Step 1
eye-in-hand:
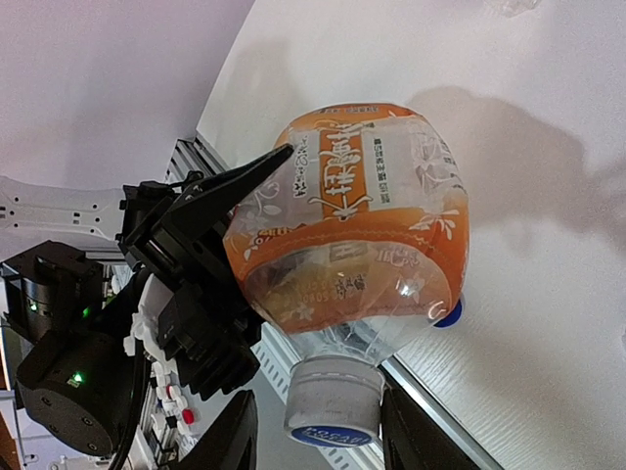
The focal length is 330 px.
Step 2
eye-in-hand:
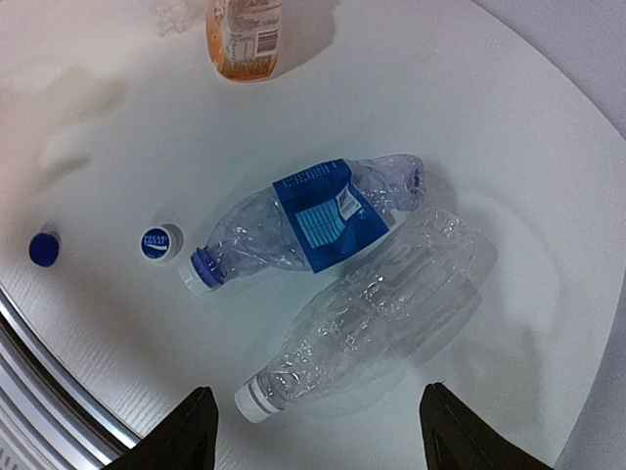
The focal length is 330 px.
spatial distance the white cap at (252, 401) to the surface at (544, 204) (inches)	14.1
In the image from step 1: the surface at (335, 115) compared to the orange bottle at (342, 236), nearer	orange bottle at (342, 236)
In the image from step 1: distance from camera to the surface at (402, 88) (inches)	11.7
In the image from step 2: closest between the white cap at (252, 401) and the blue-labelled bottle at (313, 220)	white cap
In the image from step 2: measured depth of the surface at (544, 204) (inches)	12.5
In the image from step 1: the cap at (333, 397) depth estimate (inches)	3.4
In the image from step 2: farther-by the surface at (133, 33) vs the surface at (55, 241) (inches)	2.7
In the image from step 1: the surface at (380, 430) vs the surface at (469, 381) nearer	surface at (380, 430)
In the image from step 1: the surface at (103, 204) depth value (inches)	14.5
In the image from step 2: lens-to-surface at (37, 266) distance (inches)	9.3
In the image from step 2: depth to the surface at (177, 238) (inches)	10.3
